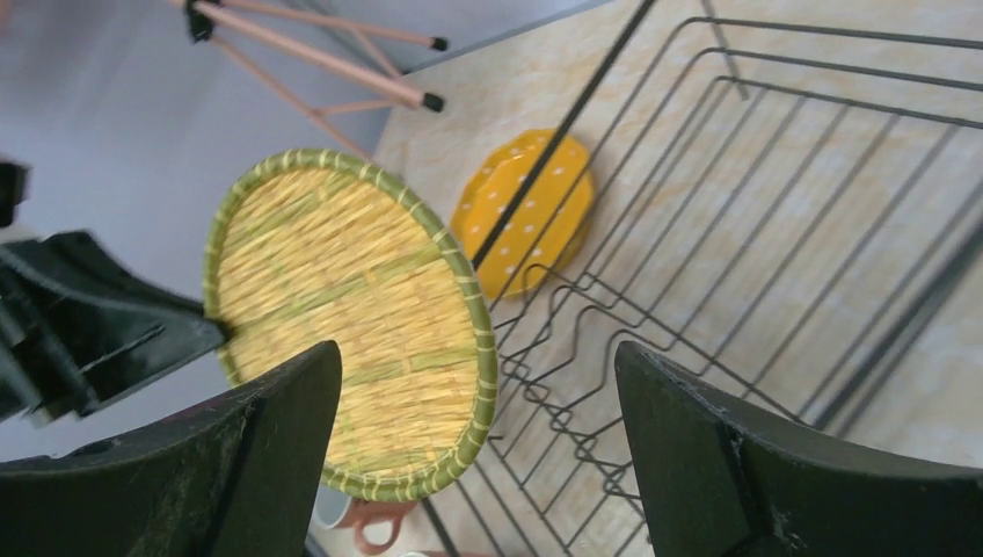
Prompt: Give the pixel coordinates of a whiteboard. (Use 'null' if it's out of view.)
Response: null

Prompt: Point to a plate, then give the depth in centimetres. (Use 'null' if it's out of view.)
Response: (337, 315), 24.5 cm

